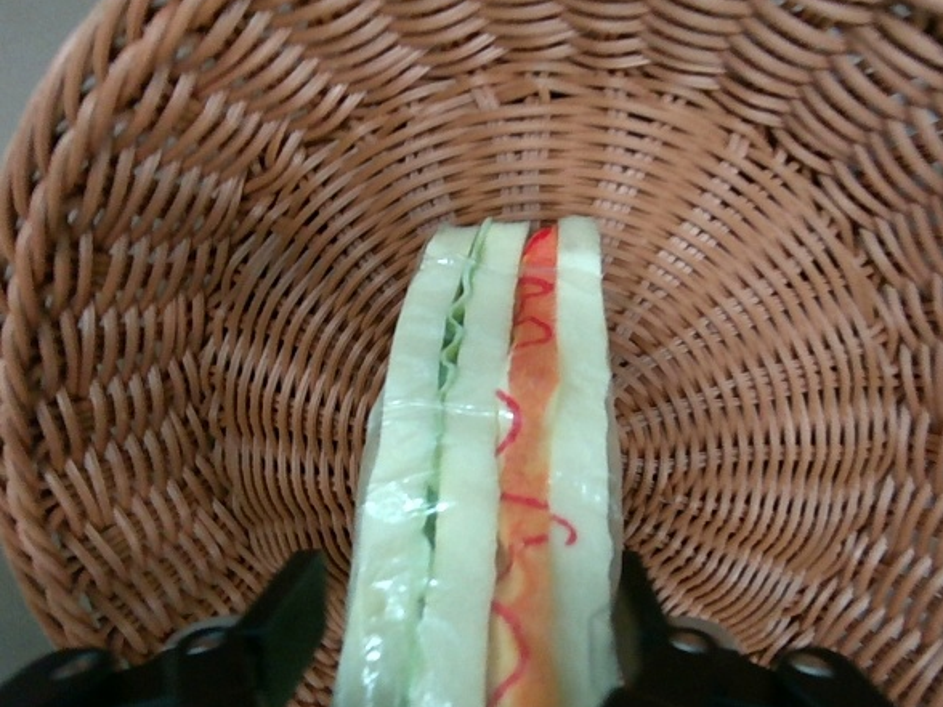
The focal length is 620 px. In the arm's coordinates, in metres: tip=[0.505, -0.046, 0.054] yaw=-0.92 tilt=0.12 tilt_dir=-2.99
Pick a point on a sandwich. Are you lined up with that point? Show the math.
Sandwich: pixel (462, 614)
Spot straight below the gripper: (486, 499)
Gap right in the image: about 0.005 m (measured in the arm's xy plane; from this camera angle, the point appears left of the landing spot)
Gap up in the image: about 0.024 m (measured in the arm's xy plane; from this camera angle, the point appears below the landing spot)
Image right, in the arm's axes = (cos(yaw), sin(yaw)) = (cos(-0.92), sin(-0.92)) = (0.606, -0.796)
Image up, in the arm's axes = (-sin(yaw), cos(yaw)) = (0.796, 0.606)
Move = gap right * image right + gap up * image up = 0.005 * (0.606, -0.796) + 0.024 * (0.796, 0.606) = (0.022, 0.011) m
New position = tip + move = (0.505, -0.046) + (0.022, 0.011) = (0.527, -0.035) m
Length of the move = sqrt(0.022^2 + 0.011^2) = 0.025 m
Lined up (within 0.02 m)? 0.025 >= 0.02, so no
